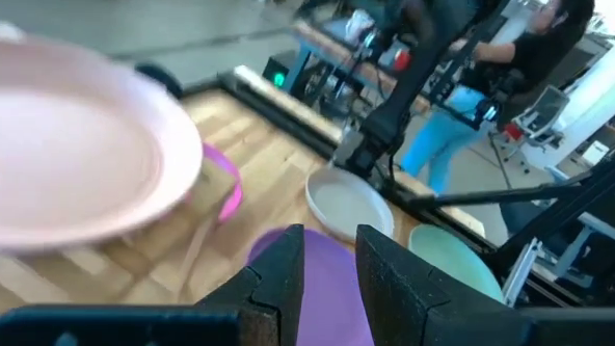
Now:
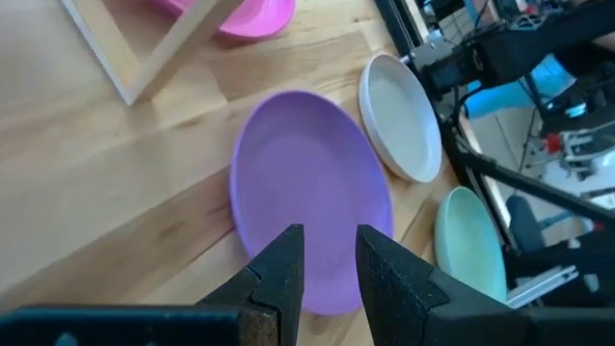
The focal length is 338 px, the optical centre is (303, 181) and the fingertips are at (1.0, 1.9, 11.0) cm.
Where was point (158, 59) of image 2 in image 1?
[190, 263]
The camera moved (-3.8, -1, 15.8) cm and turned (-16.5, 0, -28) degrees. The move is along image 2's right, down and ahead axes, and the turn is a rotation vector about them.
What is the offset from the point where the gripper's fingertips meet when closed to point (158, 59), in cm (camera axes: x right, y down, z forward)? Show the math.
In image 1: (190, 263)
Lens distortion: small
Corrected for the turn = (190, 263) rotated by (16.5, 0, 28) degrees = (189, 106)
Parallax in y = 106 - 59 = 47 px
Pixels from centre = 106 - 181 = -75 px
Depth = (focal length × move down - pixels from centre × move ahead) / parallax = (338 × (-1) - (-75) × 15.8) / 47 = (-338 - (-1185)) / 47 = 847 / 47 = 18.0 cm
Right of the camera = (x - centre x) × depth / focal length = (158 - 303) × 18.0 / 338 = -7.7 cm
Down from the camera = (y - centre y) × depth / focal length = (59 - 181) × 18.0 / 338 = -6.5 cm
From the fingertips = (right, down, depth) - fingertips = (-7.7, -6.5, 18.0) - (1.0, 1.9, 11.0) = (-8.7, -8.4, 7.0) cm
Is that point where the fingertips would close? no
